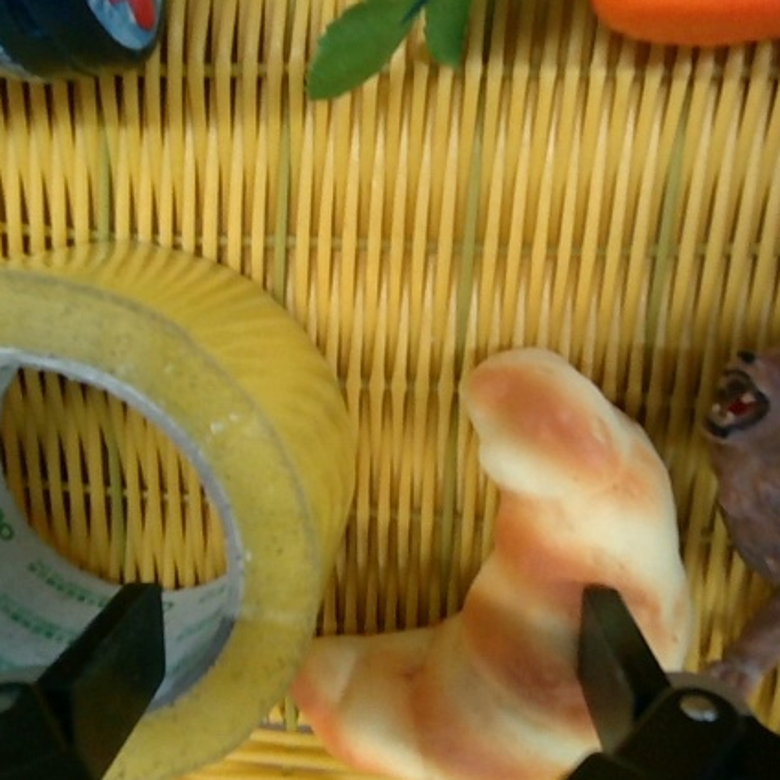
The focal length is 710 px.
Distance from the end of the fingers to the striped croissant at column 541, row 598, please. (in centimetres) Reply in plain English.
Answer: Distance is 3.8 cm.
